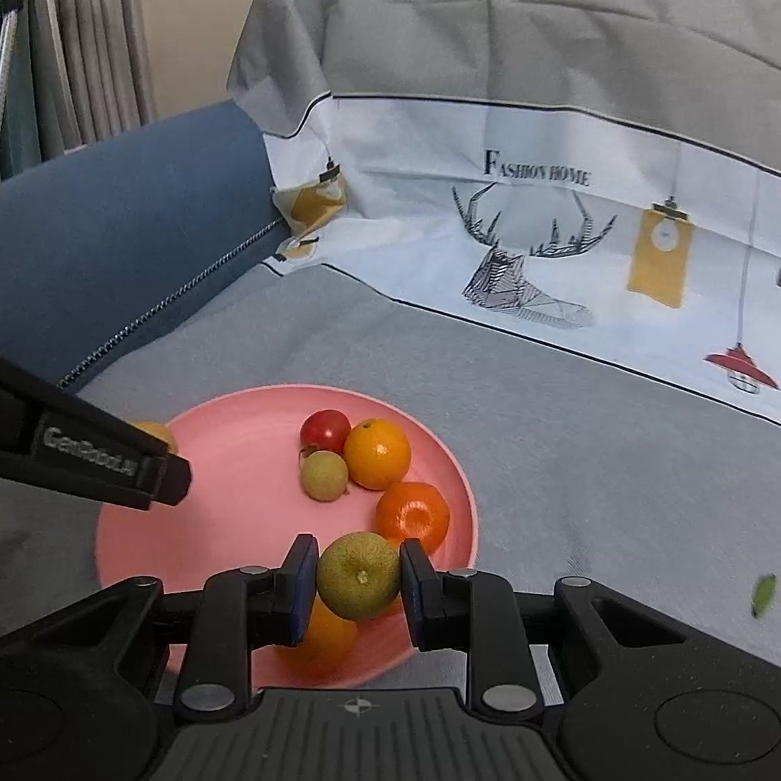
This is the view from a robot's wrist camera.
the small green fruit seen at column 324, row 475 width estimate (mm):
27
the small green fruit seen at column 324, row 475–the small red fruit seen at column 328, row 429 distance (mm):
32
